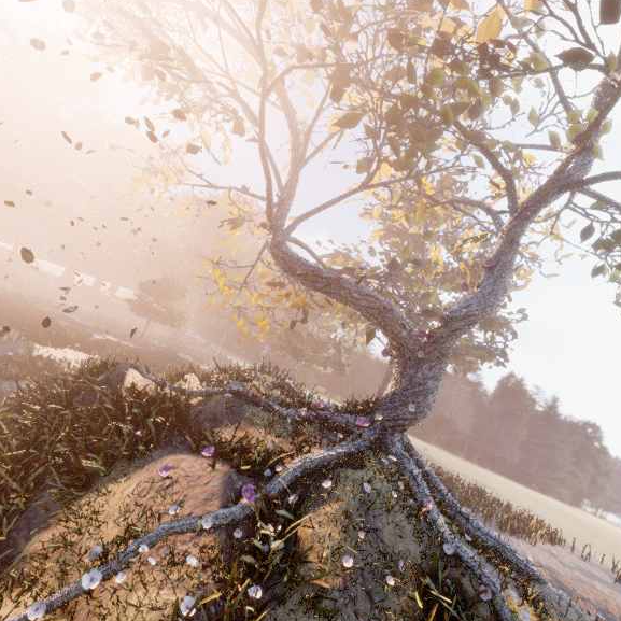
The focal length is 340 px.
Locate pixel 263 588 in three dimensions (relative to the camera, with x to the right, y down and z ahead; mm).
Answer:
(-876, 5156, 6205)

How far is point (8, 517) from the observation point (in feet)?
24.0

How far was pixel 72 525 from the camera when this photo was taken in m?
7.56

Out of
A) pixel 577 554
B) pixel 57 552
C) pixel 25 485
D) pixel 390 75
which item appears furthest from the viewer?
pixel 577 554

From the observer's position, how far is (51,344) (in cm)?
2451

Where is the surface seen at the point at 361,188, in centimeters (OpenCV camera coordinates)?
(228, -545, 1576)

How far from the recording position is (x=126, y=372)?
11.9 m

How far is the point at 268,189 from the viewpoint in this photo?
14.2 meters

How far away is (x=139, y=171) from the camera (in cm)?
6580

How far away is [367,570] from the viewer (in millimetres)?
7427

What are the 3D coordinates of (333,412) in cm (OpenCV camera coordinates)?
(81, 369, 1222)

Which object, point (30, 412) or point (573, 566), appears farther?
point (573, 566)

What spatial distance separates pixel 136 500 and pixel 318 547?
13.8 ft

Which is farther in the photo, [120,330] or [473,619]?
[120,330]

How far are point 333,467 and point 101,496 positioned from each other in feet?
18.9

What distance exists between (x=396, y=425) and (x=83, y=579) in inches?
375

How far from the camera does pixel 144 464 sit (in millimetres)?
8539

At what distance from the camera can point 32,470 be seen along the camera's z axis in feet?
28.1

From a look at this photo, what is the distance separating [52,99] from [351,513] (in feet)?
264

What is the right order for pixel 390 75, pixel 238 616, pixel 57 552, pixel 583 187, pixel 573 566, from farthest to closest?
pixel 573 566 → pixel 390 75 → pixel 583 187 → pixel 57 552 → pixel 238 616

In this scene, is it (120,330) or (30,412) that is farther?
(120,330)

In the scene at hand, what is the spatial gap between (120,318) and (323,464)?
61.4m

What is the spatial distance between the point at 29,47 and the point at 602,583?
316 ft
